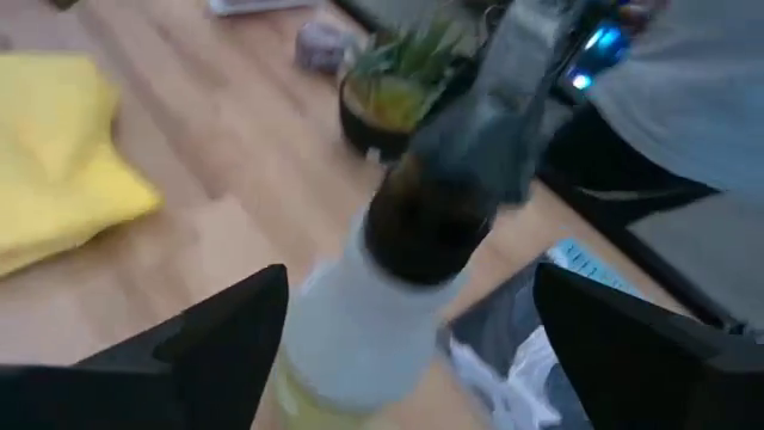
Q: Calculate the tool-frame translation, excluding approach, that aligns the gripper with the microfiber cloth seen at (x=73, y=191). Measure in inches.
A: It's 9.5 in to the left and 1.1 in down in the gripper's frame.
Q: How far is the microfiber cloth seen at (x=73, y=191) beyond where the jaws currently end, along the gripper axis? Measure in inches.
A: That'd be 7.0 in.
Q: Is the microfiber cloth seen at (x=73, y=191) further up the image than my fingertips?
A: Yes.
